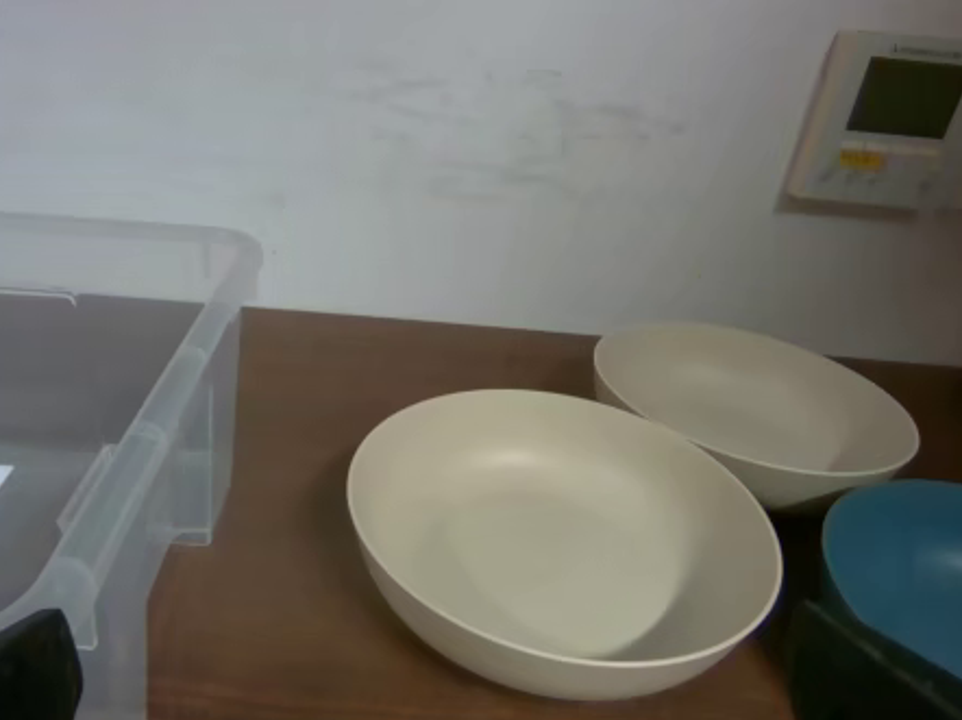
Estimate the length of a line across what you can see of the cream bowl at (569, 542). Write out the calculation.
Real size ~ 18.5 cm
Opposite edges: (349, 476), (764, 615)
Apparent size = sqrt((764 - 349)**2 + (615 - 476)**2) = 438 px
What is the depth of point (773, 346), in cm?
52.9
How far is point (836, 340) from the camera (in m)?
0.635
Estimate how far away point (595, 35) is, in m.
0.515
